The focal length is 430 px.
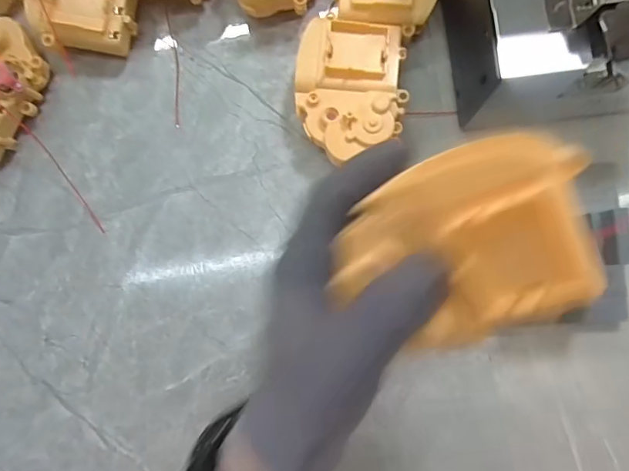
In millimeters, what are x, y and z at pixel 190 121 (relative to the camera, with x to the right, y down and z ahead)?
(-92, -85, 327)

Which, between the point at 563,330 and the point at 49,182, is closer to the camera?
the point at 563,330

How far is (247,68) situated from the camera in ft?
1.079

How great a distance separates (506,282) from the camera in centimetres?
16.0

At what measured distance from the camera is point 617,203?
11.67 inches

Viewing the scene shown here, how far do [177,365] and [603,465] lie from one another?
11.86 inches

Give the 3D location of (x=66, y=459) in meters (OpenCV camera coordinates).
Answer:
(-0.174, 0.158, 0.303)

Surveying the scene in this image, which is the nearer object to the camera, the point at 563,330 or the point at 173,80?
the point at 563,330

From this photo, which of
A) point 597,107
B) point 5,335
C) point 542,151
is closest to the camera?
point 542,151

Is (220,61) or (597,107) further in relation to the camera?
(220,61)

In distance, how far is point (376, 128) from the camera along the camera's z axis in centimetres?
28.1

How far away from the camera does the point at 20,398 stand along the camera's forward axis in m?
0.309

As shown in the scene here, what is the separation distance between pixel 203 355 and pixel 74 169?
0.168 meters

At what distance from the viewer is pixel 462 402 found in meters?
0.295

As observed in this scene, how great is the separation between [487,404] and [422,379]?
1.87 inches

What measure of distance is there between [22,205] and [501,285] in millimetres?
334

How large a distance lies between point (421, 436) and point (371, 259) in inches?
7.47

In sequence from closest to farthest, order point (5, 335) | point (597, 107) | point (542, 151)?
point (542, 151)
point (597, 107)
point (5, 335)

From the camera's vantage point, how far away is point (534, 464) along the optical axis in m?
0.289

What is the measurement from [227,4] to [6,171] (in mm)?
208

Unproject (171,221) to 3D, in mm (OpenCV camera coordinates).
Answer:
(-104, -10, 319)

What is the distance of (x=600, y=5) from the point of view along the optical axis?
0.218 meters

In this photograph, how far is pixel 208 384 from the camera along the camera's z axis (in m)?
0.306
